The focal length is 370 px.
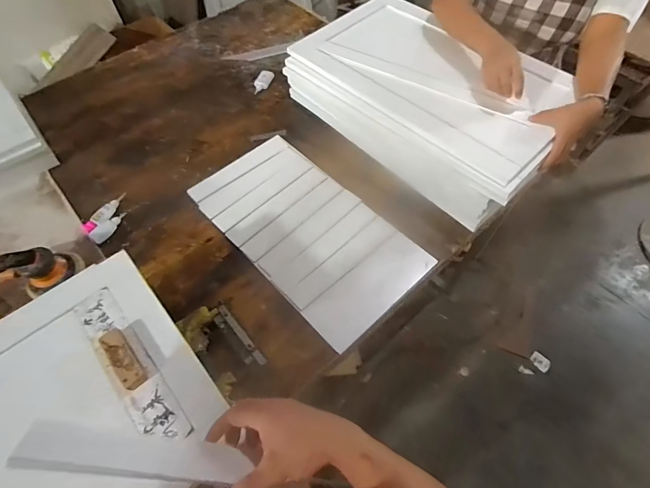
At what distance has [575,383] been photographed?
1.539 metres

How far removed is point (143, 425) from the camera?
49.0 cm

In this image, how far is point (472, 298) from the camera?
186.9 cm

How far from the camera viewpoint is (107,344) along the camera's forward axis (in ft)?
1.751

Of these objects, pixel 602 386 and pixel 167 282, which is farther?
pixel 602 386

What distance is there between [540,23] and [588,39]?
0.143 m

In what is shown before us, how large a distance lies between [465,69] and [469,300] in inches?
51.27

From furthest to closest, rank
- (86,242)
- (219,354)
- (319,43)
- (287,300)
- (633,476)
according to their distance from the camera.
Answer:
(633,476), (319,43), (86,242), (287,300), (219,354)

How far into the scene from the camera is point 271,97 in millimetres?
1150

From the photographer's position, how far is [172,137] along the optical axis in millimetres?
1030

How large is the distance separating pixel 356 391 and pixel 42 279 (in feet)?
3.875

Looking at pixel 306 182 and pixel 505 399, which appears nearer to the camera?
pixel 306 182

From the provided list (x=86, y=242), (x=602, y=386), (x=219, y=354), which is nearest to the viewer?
(x=219, y=354)

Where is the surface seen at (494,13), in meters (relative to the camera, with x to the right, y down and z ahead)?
(0.440, -0.596, 0.959)

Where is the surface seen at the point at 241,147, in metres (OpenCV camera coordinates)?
(-0.235, -0.270, 1.035)

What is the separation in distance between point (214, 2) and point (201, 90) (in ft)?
5.472

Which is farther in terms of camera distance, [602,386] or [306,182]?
[602,386]

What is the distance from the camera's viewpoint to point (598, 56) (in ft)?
2.838

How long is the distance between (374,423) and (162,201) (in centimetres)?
118.0

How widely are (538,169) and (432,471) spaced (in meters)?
1.085

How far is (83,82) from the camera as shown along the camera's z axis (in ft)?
3.697

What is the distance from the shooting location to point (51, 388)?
1.698 feet

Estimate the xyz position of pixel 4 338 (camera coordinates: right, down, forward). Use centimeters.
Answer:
(-48.4, 14.3, 55.9)
